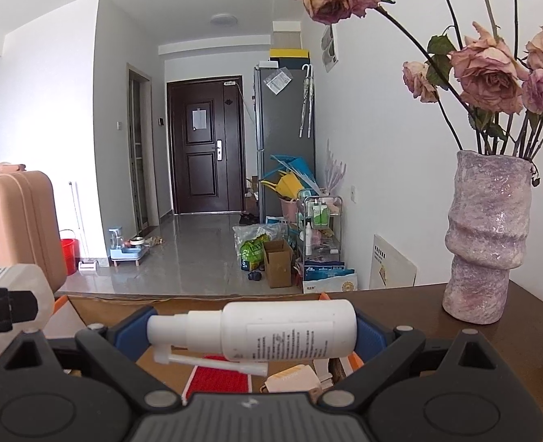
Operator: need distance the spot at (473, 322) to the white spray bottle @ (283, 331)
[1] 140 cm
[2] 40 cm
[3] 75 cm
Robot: [2]
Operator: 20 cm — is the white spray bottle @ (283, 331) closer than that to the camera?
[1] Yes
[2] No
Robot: [1]
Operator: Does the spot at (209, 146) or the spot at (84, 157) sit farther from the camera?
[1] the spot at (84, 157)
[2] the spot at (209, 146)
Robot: [2]
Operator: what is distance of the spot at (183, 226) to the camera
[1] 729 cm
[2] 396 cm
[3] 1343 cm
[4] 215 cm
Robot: [2]
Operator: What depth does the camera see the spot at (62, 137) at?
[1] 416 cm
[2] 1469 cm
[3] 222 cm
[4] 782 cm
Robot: [3]
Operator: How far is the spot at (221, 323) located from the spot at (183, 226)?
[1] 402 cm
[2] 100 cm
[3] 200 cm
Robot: [1]
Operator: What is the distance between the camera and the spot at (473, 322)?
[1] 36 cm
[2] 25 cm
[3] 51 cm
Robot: [1]
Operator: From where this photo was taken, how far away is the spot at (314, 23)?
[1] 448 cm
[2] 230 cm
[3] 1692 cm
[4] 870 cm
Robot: [2]
